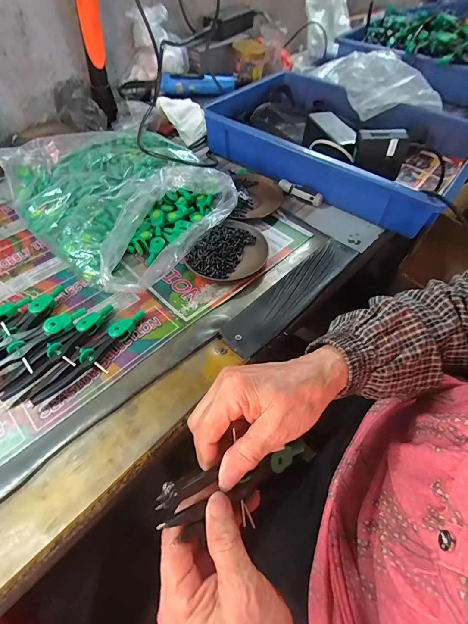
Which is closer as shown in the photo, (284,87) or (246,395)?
(246,395)

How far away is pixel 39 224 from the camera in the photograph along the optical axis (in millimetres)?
454

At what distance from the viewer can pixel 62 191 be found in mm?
462

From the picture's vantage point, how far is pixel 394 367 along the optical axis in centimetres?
26.8

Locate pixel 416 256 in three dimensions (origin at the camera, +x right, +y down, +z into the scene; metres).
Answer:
(0.386, -0.118, 0.681)

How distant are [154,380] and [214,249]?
18.6 cm

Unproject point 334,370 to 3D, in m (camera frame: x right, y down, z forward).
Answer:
(0.077, 0.045, 0.246)

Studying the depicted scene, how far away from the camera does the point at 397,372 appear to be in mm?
271

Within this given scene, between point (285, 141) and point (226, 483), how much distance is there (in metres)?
0.48

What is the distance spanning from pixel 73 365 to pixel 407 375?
12.49 inches

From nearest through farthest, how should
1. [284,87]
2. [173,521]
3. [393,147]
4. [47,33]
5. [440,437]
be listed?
[173,521] < [440,437] < [393,147] < [47,33] < [284,87]

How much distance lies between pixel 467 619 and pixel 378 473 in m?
0.14

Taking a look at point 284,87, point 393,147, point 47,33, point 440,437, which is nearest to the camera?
point 440,437

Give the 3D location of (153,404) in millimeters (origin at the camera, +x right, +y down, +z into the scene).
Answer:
(-79, 91, 316)

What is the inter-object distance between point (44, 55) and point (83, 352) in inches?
23.99

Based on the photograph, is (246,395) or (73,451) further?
(73,451)

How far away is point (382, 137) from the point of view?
514mm

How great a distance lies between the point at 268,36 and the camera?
84.8 centimetres

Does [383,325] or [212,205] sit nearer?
[383,325]

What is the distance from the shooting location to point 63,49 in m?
0.61

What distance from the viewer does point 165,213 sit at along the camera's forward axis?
483 millimetres

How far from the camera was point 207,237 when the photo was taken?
17.33 inches

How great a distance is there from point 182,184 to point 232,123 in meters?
0.15
